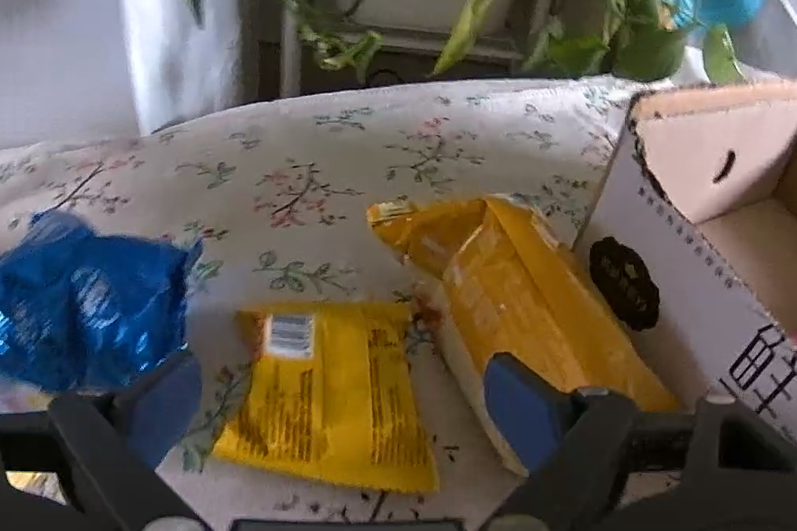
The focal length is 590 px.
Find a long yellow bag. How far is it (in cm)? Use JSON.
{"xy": [527, 300], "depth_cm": 18.1}
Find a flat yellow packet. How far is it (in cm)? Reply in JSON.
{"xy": [334, 390], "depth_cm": 18.0}
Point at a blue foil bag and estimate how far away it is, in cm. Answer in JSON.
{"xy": [75, 300], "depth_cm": 16.5}
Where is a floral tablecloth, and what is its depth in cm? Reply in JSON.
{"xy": [322, 159], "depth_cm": 31.4}
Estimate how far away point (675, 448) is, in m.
0.081
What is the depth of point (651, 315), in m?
0.199
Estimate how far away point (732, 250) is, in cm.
25.2
